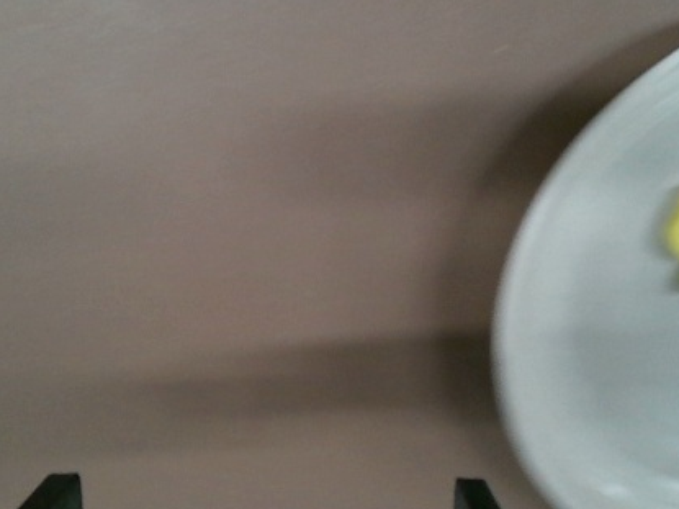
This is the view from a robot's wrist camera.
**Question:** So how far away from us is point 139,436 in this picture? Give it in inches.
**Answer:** 10

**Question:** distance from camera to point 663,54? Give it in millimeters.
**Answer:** 201

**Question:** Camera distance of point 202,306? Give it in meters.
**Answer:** 0.23

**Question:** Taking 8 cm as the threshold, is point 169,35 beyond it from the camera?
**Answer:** yes

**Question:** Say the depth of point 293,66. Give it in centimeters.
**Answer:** 20

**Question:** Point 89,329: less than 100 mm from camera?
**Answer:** no

